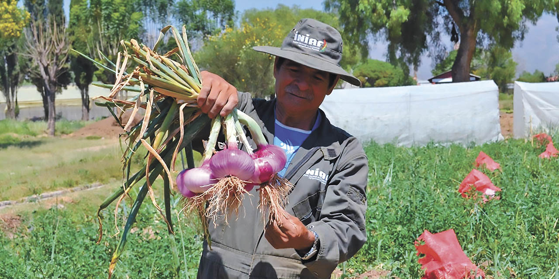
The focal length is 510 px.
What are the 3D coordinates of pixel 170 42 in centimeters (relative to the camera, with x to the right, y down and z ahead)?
(-640, -566, 2989)

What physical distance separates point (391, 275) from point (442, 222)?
28.9 inches

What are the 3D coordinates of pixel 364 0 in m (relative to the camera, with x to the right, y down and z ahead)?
(3.19, -5.20, 19.09)

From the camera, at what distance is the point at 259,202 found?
5.51 ft

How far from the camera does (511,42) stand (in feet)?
62.9

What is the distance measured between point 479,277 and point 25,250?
315 cm

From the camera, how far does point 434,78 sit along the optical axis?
192 feet

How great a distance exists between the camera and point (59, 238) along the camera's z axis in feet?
12.5

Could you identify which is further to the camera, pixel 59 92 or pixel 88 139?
pixel 59 92

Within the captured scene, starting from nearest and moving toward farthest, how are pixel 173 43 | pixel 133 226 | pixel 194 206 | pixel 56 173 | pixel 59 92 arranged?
pixel 194 206 → pixel 133 226 → pixel 56 173 → pixel 173 43 → pixel 59 92

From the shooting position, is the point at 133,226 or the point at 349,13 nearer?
the point at 133,226

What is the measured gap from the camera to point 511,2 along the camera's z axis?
1734 cm

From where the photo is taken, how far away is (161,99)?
5.75 feet

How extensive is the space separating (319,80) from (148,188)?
28.5 inches

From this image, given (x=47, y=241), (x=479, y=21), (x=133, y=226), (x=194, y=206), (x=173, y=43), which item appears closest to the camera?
(x=194, y=206)

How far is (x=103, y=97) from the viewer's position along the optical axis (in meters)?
1.68

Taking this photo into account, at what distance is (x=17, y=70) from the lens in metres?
34.6

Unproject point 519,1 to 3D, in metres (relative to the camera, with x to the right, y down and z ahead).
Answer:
(8.11, -4.66, 17.30)

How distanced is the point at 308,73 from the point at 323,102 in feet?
40.0

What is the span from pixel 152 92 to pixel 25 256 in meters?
2.59

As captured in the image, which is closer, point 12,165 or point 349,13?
point 12,165

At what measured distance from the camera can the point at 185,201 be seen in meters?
1.70

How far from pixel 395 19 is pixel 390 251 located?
16375 millimetres
